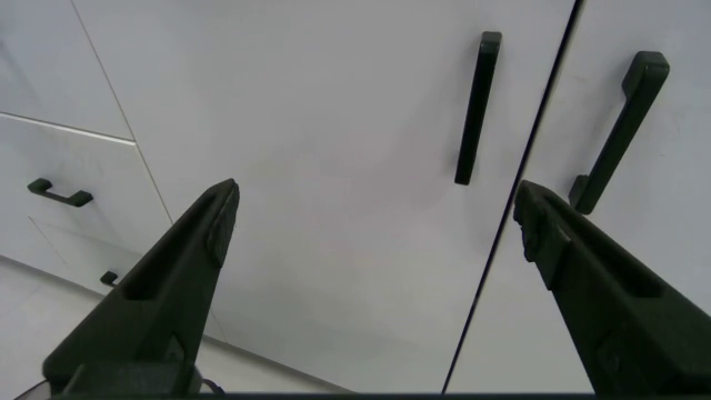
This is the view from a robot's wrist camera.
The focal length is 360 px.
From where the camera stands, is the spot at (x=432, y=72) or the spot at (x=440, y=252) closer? The spot at (x=432, y=72)
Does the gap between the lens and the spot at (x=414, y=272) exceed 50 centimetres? No
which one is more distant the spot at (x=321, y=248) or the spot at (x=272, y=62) The spot at (x=321, y=248)
